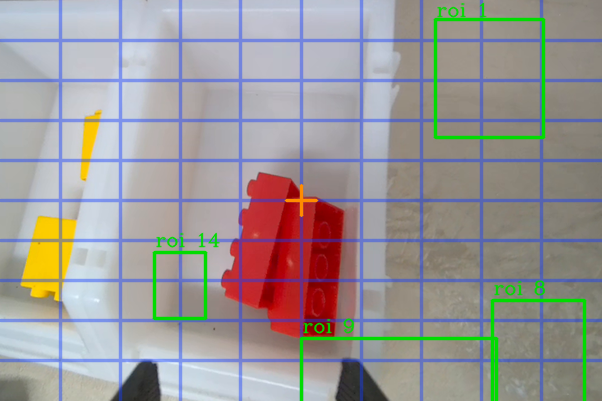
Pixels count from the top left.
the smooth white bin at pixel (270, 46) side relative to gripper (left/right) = right
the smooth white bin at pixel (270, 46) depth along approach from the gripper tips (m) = 0.145
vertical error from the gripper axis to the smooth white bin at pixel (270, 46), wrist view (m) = up by 0.053
